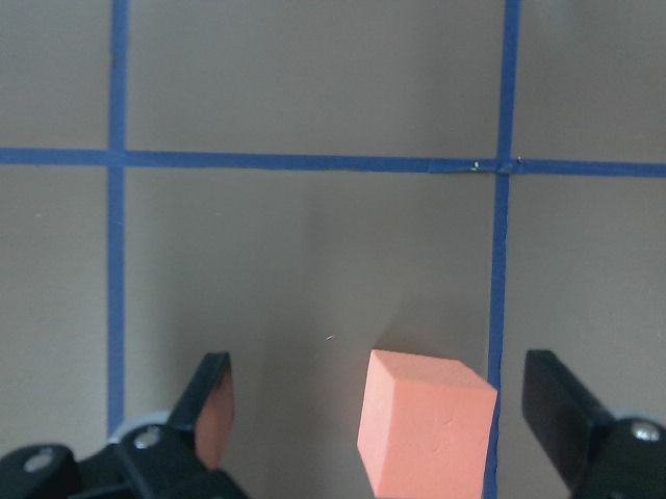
(1) I need to point straight at the orange block at (427, 416). How much left/right, how much up/down? Answer in inches. Number only. Positive means right and up.
Solution: +1.3, -2.9
(2) Ignoring left-right and up-down, how far ahead of the fingers along the gripper's pointing direction is the orange block at (427, 416)? Answer in inches. Number only.
Solution: 3.7
